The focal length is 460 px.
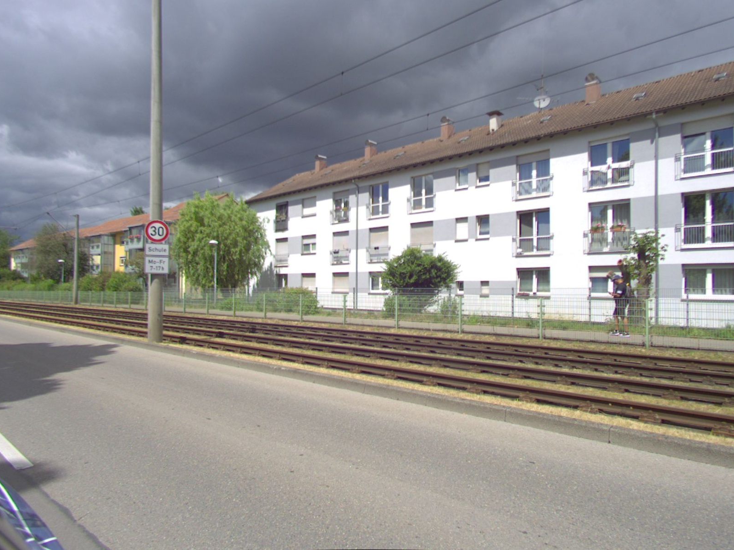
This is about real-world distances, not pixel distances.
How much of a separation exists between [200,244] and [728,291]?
95.6 feet

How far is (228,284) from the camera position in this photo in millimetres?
32938

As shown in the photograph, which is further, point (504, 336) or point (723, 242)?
point (723, 242)

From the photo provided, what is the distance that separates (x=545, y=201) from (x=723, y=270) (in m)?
7.43

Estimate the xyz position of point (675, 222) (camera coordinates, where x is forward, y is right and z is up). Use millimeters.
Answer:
(18015, 12248, 2045)

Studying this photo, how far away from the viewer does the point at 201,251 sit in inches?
1293

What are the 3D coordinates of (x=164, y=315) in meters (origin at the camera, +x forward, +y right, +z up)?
(27.09, -11.92, -2.29)

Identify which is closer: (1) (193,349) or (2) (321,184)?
(1) (193,349)

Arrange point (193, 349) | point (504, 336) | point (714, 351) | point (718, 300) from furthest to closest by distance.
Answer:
point (718, 300), point (504, 336), point (193, 349), point (714, 351)

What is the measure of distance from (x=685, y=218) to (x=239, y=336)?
17.6 m

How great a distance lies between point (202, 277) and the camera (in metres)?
32.8

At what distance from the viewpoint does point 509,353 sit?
994cm

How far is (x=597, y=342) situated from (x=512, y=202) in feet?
41.6

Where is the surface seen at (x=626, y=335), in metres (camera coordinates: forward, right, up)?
(12.33, 7.05, -1.61)

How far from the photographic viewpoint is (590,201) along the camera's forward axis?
20.2 metres

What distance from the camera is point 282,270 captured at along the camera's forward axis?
3594 cm

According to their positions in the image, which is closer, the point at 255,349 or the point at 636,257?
the point at 255,349

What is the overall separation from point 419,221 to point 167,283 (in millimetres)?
32731

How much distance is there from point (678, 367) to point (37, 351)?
1406 centimetres

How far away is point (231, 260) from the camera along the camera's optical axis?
32.1 metres

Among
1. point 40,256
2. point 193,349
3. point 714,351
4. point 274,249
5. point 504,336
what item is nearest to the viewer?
point 714,351

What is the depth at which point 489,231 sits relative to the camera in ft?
78.7

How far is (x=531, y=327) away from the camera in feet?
40.9
